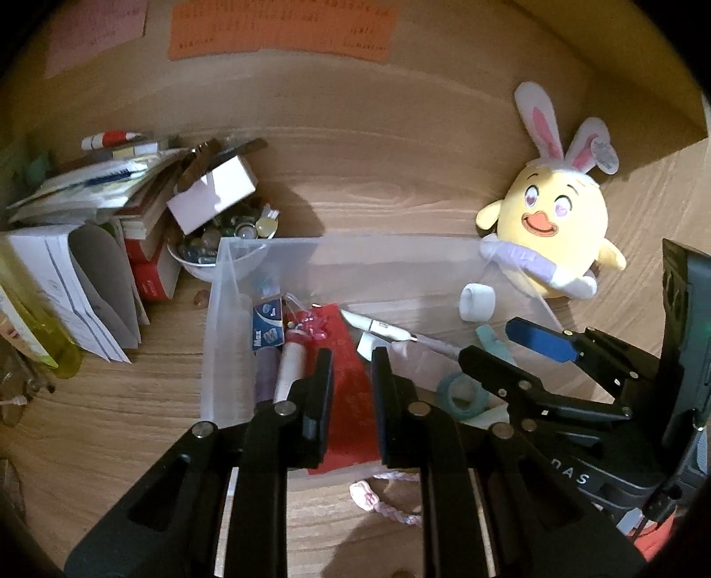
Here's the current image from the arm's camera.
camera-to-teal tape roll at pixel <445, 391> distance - 191 mm.
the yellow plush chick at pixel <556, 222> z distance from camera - 240 mm.
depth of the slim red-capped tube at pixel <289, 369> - 166 mm.
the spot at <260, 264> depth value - 199 mm.
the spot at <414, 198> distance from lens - 325 mm.
